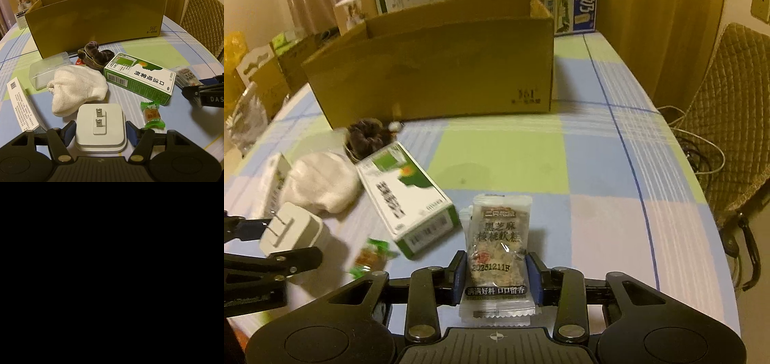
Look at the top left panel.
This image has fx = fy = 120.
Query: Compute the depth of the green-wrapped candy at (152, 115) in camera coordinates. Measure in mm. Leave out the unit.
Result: 164
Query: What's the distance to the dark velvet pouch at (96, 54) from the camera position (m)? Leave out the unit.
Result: 0.199
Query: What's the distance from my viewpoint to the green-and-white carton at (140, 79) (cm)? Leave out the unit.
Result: 18.2
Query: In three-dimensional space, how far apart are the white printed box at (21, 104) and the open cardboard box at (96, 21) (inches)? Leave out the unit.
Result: 8.5
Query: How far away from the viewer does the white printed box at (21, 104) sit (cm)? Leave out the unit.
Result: 14.2
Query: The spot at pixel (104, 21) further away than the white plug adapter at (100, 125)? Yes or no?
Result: Yes.
